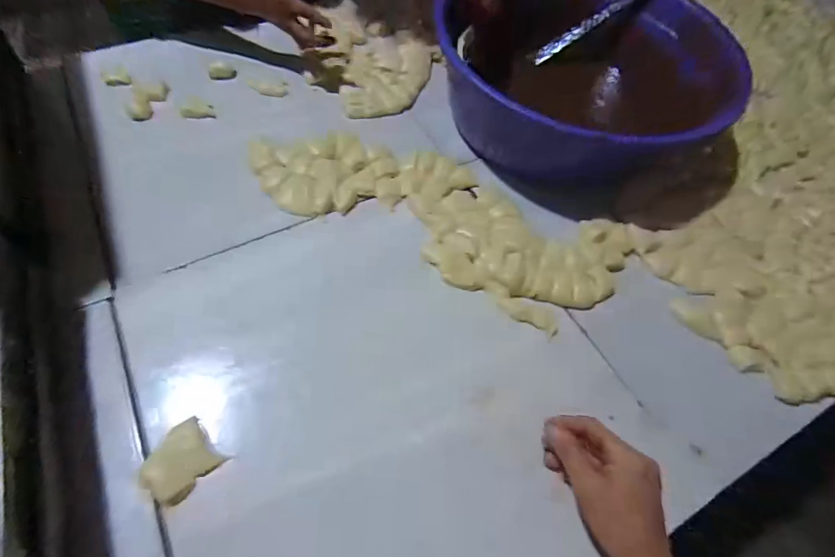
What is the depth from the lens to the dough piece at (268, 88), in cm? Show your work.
Opposite edges: (247, 84), (287, 86)
Physical size across the line of sight ≈ 6.7 cm
Apparent size = √((287 − 247)² + (86 − 84)²) = 40 px
Focal length ≈ 410 px
Distance = focal length × physical size ÷ apparent size = 410 × 6.7 ÷ 40 = 68.7 cm
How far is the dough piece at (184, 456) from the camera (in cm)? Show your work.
Opposite edges: (146, 490), (208, 434)
Physical size across the line of sight ≈ 8.1 cm
Apparent size = √((208 − 146)² + (490 − 434)²) = 84 px
Distance = focal length × physical size ÷ apparent size = 410 × 8.1 ÷ 84 = 39.5 cm
